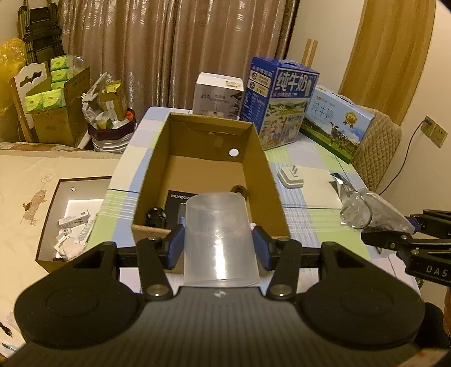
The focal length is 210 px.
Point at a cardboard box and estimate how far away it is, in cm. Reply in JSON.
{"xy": [279, 89], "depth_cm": 51.6}
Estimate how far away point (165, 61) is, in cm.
134.6
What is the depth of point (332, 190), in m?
0.575
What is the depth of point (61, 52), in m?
1.162
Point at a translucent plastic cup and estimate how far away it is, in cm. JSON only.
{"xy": [220, 254], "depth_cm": 12.4}
